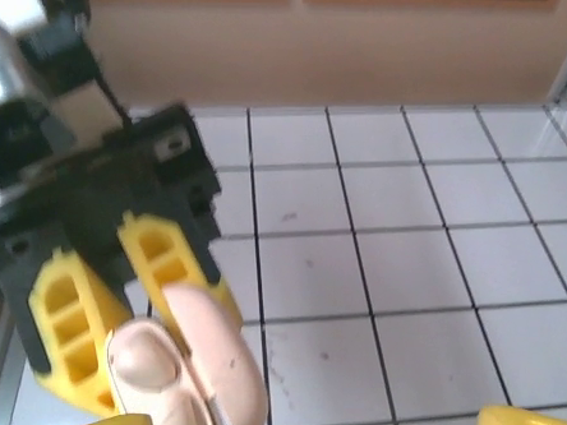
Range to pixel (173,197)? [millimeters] roughly 177 mm
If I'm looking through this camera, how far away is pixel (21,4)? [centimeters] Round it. roughly 14 cm
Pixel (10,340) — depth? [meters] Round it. roughly 0.43 m
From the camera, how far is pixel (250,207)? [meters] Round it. roughly 0.54 m
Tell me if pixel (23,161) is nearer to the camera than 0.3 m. yep
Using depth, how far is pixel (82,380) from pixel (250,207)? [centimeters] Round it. roughly 39 cm
